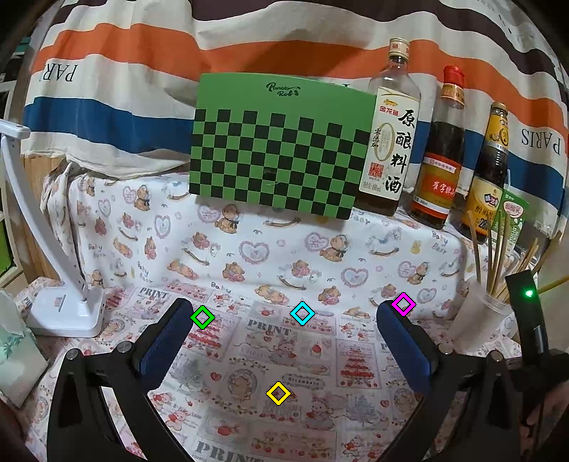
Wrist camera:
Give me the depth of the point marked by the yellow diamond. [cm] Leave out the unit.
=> 17.0
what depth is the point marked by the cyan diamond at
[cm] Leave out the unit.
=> 28.7
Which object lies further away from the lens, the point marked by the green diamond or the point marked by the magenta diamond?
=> point marked by the magenta diamond
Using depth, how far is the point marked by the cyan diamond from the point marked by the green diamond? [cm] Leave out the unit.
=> 13.3
